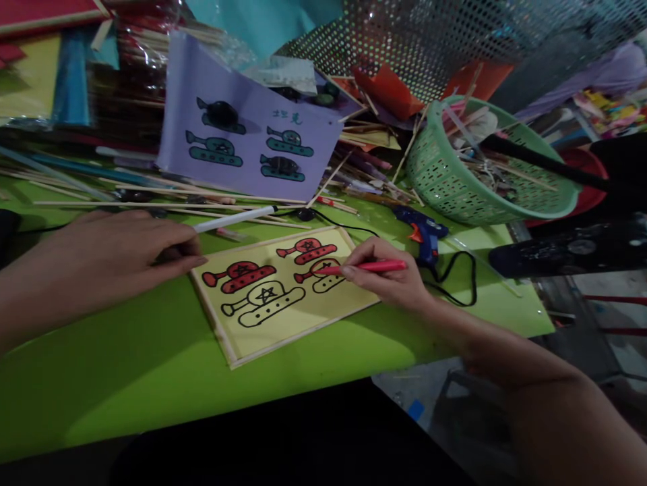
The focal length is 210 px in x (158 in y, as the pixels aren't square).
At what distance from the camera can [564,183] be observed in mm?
378

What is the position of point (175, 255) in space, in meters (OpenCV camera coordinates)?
(-0.145, 0.016, 0.213)

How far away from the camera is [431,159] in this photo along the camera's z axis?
0.315 m

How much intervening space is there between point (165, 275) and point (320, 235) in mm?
173

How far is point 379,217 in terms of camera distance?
33.4 centimetres

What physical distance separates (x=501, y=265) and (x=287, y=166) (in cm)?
41.0

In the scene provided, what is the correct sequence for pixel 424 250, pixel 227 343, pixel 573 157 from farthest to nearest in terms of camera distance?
pixel 573 157, pixel 424 250, pixel 227 343

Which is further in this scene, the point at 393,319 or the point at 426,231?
the point at 426,231

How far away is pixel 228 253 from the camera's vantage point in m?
0.241

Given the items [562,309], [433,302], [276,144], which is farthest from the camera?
[562,309]

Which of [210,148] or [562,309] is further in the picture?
[562,309]

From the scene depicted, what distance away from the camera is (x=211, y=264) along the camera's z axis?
231 millimetres

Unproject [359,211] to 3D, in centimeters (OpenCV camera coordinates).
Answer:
(5.7, -6.6, 33.1)

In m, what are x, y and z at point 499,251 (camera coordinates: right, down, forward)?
(0.313, 0.021, 0.372)

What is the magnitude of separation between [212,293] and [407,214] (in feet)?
0.970

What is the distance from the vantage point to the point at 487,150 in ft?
1.371

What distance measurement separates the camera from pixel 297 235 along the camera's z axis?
0.902ft

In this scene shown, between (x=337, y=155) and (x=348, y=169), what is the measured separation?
0.109ft

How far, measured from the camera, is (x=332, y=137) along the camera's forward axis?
0.268 metres

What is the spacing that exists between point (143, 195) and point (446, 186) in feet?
1.275

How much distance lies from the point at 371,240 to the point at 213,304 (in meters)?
0.180

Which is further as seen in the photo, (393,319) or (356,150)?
(356,150)

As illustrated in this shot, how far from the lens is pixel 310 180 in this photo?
11.13 inches
